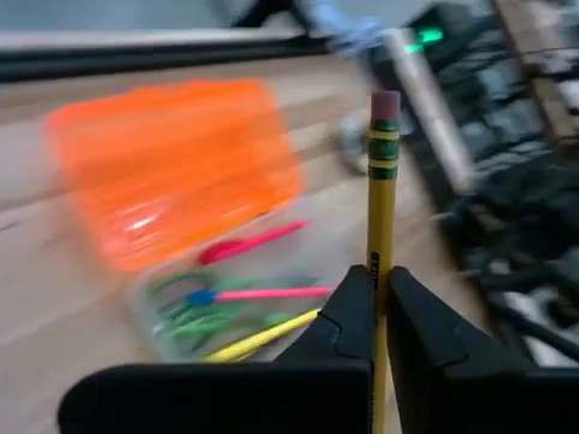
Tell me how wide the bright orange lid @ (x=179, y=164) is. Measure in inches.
Roughly 6 in
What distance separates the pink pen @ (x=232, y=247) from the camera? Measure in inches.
Roughly 15 in
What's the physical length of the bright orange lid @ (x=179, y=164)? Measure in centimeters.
Roughly 22 cm
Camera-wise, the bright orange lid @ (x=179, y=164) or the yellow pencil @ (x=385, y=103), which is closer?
The yellow pencil
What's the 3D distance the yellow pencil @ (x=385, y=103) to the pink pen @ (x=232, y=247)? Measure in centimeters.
Roughly 32 cm
